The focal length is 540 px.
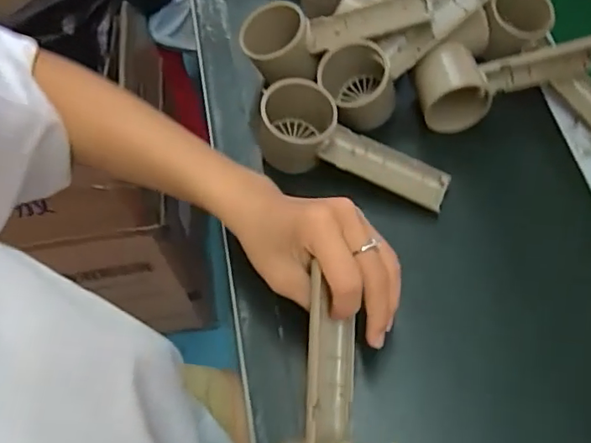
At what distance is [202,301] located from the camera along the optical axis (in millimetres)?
1071

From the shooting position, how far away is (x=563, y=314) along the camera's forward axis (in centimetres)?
40.9

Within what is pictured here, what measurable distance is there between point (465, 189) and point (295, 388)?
223mm

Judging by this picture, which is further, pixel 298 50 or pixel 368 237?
pixel 298 50

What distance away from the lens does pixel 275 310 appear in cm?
39.1

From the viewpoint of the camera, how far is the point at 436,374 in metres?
0.439

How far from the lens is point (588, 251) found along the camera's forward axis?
0.406 metres

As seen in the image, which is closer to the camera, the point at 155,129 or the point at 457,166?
the point at 155,129

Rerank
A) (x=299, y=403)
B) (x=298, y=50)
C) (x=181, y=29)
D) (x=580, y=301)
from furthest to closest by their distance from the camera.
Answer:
(x=181, y=29)
(x=298, y=50)
(x=580, y=301)
(x=299, y=403)

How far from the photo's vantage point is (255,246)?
1.120ft

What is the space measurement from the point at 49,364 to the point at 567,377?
0.365m

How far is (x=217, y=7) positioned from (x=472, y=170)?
11.73 inches

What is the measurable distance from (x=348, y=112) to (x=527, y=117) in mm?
164

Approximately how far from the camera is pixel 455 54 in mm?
439

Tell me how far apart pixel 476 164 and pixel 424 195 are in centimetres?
7.1

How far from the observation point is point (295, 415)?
1.176 ft

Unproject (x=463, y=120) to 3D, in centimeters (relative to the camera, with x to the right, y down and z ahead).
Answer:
(14.7, -8.7, 44.9)

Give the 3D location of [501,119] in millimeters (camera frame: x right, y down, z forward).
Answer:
(185, -91, 461)

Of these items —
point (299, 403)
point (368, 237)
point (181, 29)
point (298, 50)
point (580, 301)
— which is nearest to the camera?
point (368, 237)

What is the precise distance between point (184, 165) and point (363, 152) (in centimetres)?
14.5

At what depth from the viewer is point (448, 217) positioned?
44.7 centimetres

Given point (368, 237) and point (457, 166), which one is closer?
point (368, 237)

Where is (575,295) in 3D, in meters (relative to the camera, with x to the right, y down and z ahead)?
(0.226, 0.060, 0.406)
